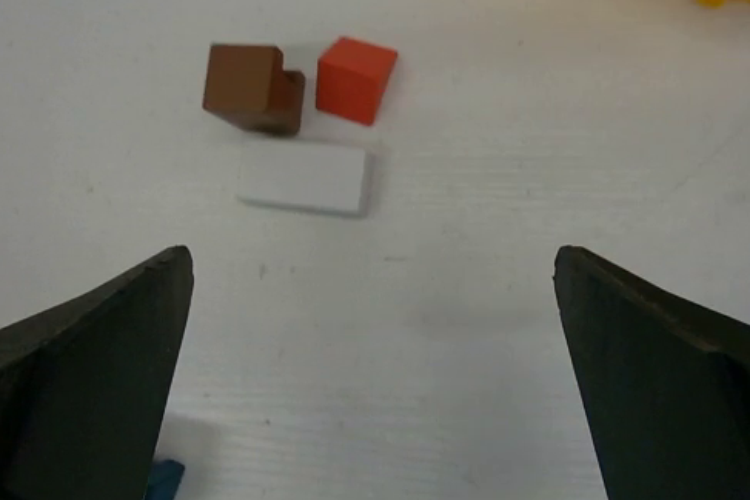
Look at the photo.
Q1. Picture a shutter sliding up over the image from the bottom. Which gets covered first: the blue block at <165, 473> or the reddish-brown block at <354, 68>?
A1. The blue block

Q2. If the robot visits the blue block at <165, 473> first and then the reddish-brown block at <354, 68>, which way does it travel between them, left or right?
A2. Right

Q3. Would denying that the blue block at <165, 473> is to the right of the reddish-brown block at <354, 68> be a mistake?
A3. No

